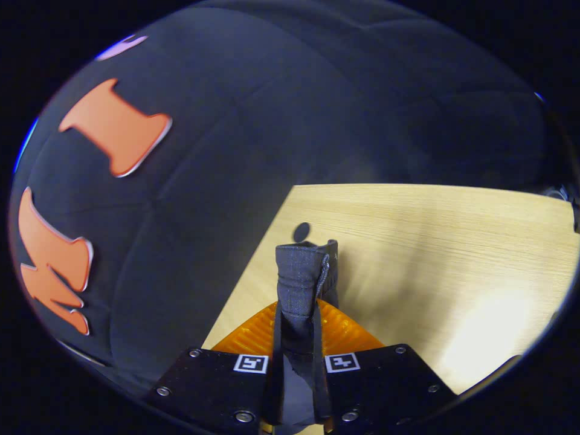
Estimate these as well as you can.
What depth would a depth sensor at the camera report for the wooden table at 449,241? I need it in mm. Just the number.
185

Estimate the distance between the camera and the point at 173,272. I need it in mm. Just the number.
331

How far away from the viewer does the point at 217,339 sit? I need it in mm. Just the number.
397

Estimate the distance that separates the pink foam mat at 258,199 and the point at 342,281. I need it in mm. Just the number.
not in view

